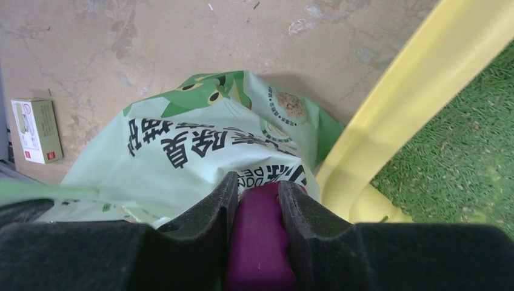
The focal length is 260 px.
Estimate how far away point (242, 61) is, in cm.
33.0
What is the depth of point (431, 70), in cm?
16.3
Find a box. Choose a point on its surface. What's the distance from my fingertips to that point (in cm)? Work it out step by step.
Where the fingertips would meet: at (259, 176), depth ≈ 15.0 cm
Box: at (36, 125), depth ≈ 44.5 cm
Ahead = object depth - fingertip depth = 44.5 - 15.0 = 29.5 cm
Right of the fingertips ≈ -38.4 cm
Down from the fingertips ≈ -5.6 cm
Total distance = sqrt(ahead^2 + right^2 + down^2) = sqrt(29.5^2 + (-38.4)^2 + (-5.6)^2) = 48.7 cm
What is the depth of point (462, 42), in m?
0.148
